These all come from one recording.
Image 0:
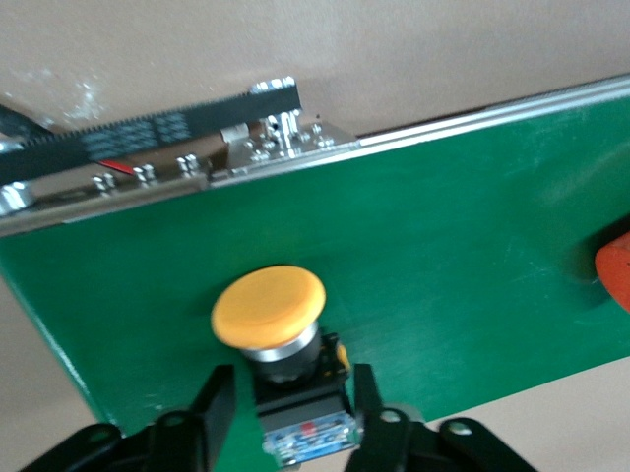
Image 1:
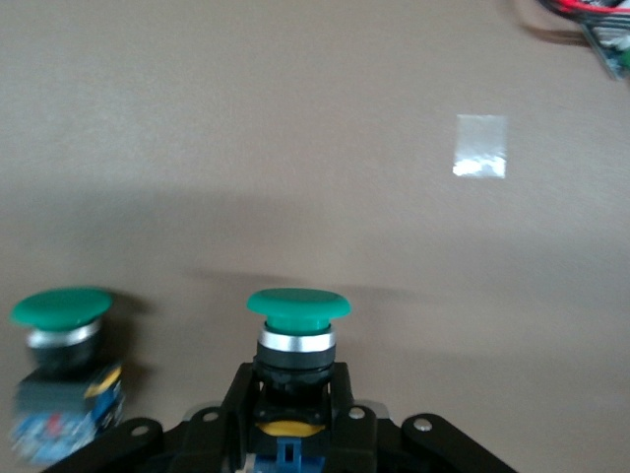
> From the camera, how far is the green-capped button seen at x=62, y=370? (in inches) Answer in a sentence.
From where the picture was taken, the green-capped button seen at x=62, y=370 is about 7.1 inches away.
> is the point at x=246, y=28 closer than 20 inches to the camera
yes
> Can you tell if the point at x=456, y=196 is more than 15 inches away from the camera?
no
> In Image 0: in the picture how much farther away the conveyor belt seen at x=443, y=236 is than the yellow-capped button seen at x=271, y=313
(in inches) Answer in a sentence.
From the viewpoint, the conveyor belt seen at x=443, y=236 is farther than the yellow-capped button seen at x=271, y=313 by approximately 0.9 inches.
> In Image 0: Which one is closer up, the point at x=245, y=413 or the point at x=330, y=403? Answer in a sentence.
Between the point at x=245, y=413 and the point at x=330, y=403, the lens is nearest to the point at x=330, y=403.
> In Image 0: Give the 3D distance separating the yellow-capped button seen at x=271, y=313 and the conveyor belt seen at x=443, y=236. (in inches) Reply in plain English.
Straight-line distance, the yellow-capped button seen at x=271, y=313 to the conveyor belt seen at x=443, y=236: 3.1 inches.
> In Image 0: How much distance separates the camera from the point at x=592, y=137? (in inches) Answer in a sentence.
The point at x=592, y=137 sits 6.1 inches from the camera.
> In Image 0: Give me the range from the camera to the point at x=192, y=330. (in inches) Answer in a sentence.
The point at x=192, y=330 has a depth from the camera of 6.0 inches.
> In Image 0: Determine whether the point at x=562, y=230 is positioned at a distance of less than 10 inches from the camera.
yes
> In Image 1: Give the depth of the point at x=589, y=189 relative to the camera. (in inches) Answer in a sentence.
The point at x=589, y=189 is at a depth of 7.4 inches.
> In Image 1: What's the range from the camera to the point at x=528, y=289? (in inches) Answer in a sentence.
The image puts the point at x=528, y=289 at a depth of 7.7 inches.
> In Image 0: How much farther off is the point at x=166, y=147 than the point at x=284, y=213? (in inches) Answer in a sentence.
From the camera, the point at x=166, y=147 is more distant than the point at x=284, y=213 by 1.7 inches.
